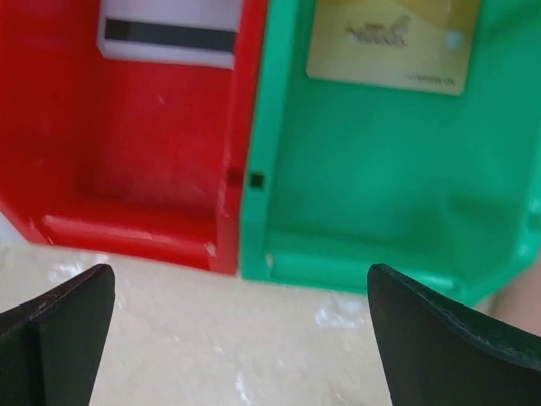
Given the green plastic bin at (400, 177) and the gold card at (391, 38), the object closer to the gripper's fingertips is the green plastic bin.
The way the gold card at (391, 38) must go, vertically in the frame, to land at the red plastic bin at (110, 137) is down.
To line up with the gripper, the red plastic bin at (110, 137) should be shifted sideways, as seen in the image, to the right.
